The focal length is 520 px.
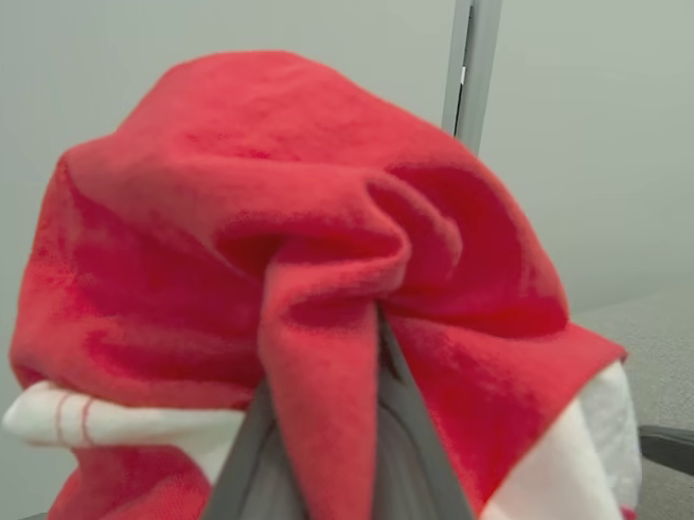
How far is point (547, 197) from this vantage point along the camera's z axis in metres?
0.946

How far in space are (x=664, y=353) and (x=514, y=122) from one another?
43.2 centimetres

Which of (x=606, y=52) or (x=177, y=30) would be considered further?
(x=606, y=52)

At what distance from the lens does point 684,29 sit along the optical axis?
0.993 metres

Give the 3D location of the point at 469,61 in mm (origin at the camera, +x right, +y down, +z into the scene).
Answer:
(178, -288, 766)

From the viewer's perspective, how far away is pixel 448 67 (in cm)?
74.8

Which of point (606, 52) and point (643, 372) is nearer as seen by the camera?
point (643, 372)

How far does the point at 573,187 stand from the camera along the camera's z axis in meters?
0.975

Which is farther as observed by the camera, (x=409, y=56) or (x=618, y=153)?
(x=618, y=153)

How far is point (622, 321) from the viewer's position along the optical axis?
649 mm

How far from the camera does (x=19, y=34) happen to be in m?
0.460

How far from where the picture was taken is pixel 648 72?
980 millimetres

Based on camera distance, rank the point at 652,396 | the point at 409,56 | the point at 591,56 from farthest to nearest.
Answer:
the point at 591,56 → the point at 409,56 → the point at 652,396

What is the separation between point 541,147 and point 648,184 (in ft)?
1.178

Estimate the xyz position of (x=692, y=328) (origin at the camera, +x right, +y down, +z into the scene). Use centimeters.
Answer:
(41.1, 8.2, 62.5)

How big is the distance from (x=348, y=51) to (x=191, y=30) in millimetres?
199

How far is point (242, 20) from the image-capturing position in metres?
0.567

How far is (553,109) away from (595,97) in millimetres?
106

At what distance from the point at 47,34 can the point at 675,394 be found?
2.261ft

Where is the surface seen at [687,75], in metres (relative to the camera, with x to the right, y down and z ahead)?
(0.671, -0.364, 1.045)

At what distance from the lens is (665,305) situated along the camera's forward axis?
69.8 centimetres

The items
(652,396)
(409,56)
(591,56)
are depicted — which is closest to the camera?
(652,396)

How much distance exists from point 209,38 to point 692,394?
0.606 m
